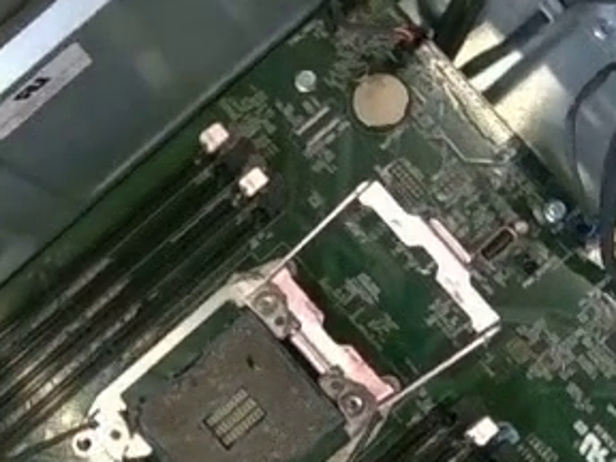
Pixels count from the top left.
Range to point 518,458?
30.0 centimetres.

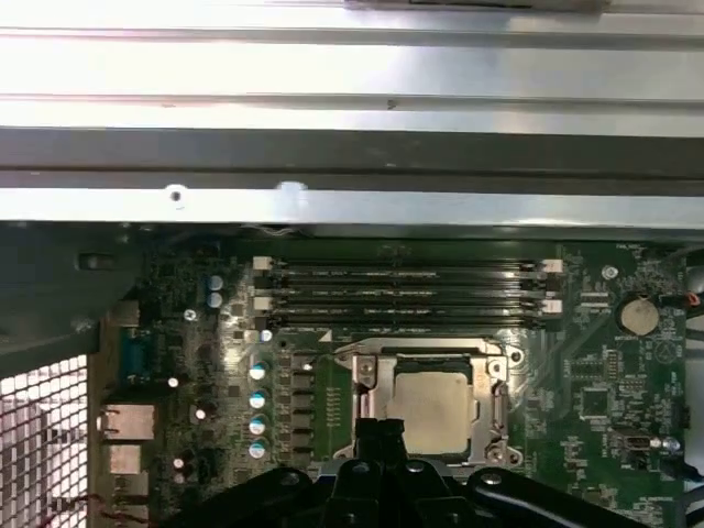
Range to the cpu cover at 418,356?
23.3 centimetres.

